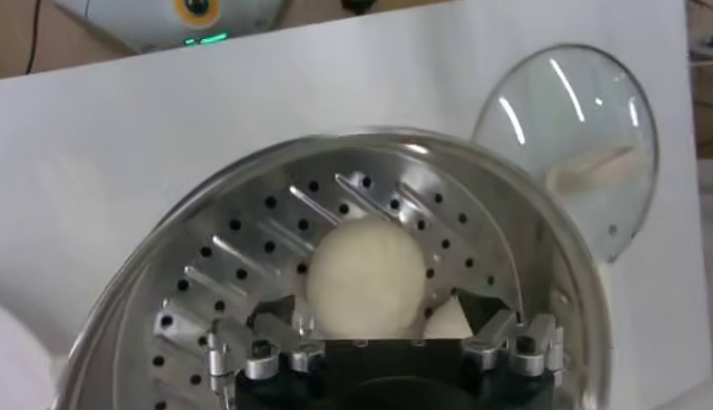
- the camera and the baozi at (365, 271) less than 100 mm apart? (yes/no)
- No
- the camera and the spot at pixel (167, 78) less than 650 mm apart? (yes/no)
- Yes
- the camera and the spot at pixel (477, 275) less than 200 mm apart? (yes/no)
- No
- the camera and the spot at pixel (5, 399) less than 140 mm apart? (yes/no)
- No
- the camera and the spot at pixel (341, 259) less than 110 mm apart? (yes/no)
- No
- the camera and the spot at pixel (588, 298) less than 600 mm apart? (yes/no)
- Yes
